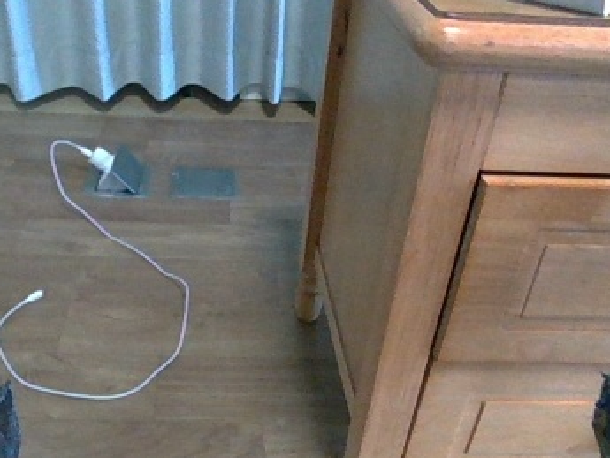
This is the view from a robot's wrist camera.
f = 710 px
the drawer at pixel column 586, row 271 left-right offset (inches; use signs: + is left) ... -9.3
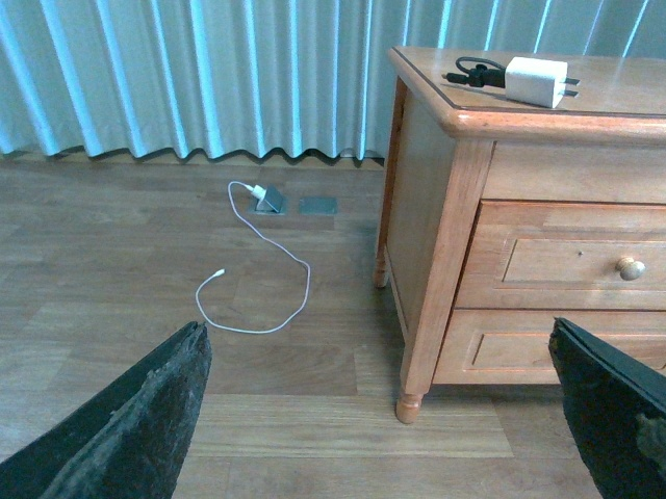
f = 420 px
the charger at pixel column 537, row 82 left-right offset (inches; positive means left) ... -6.9
